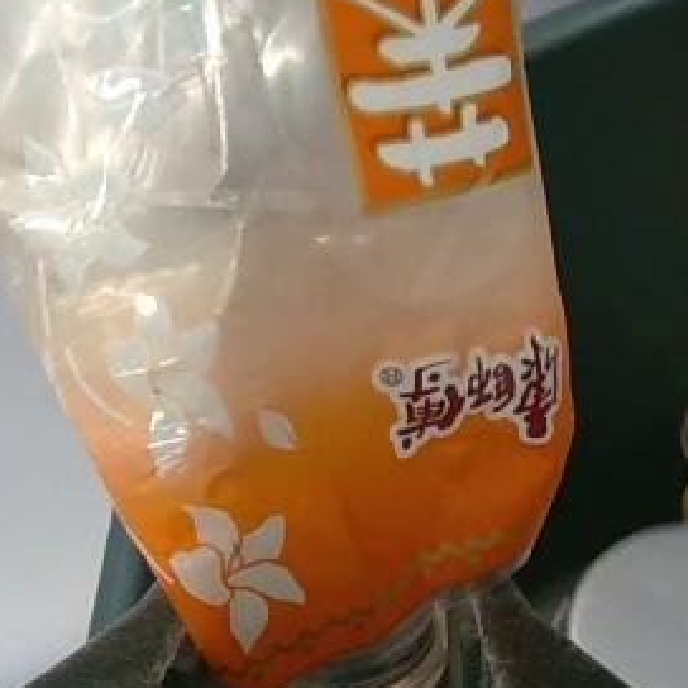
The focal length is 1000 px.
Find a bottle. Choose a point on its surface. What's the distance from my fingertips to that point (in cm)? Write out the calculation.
Where the fingertips would meet: at (358, 555), depth ~ 14.9 cm
Bottle: at (264, 190), depth ~ 8.9 cm
Forward = object depth - fingertip depth = 8.9 - 14.9 = -6.0 cm
Right of the fingertips ~ -0.6 cm
Down from the fingertips ~ -4.0 cm
Total distance = sqrt(forward**2 + right**2 + down**2) = sqrt((-6.0)**2 + (-0.6)**2 + (-4.0)**2) = 7.2 cm
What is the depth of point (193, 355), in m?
0.092
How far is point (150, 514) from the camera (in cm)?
9.8
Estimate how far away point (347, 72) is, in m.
0.087
